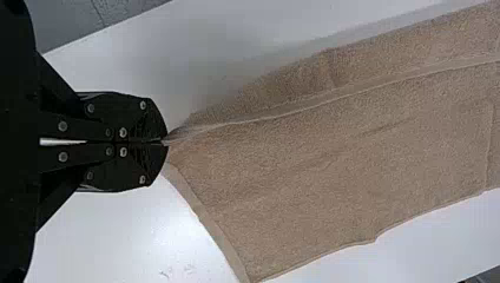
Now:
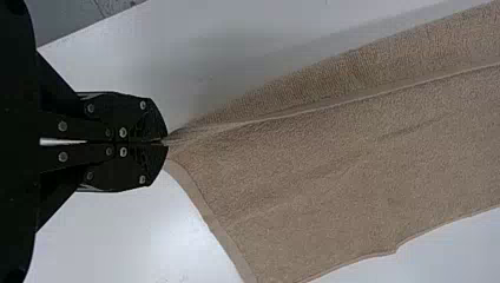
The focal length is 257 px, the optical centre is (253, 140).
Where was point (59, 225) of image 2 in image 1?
[70, 217]
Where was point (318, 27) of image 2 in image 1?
[319, 32]
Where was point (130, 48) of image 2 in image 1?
[144, 49]
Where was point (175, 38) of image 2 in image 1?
[186, 40]
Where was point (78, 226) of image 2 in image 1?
[88, 218]
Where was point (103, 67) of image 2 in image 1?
[117, 66]
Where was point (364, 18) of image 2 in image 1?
[361, 24]
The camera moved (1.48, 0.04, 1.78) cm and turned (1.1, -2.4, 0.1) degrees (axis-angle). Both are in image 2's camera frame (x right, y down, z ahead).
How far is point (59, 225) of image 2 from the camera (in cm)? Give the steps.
Match in image 1: (70, 217)
Lens distortion: small
Without the rotation = (70, 217) rotated by (-1.1, 2.4, -0.1) degrees = (85, 220)
Parallax in x = 85 - 59 = 26 px
Pixels from centre = 85 - 253 = -168 px
Depth = (focal length * move right - pixels from centre * move ahead) / parallax = (257 * 1.48 - (-168) * 1.78) / 26 = (380.36 - (-299.04)) / 26 = 679.4 / 26 = 26.1 cm
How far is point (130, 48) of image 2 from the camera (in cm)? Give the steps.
Match in image 1: (144, 49)
Lens distortion: small
Without the rotation = (144, 49) rotated by (-1.1, 2.4, -0.1) degrees = (157, 56)
Parallax in x = 157 - 130 = 27 px
Pixels from centre = 157 - 253 = -96 px
Depth = (focal length * move right - pixels from centre * move ahead) / parallax = (257 * 1.48 - (-96) * 1.78) / 27 = (380.36 - (-170.88)) / 27 = 551.24 / 27 = 20.4 cm
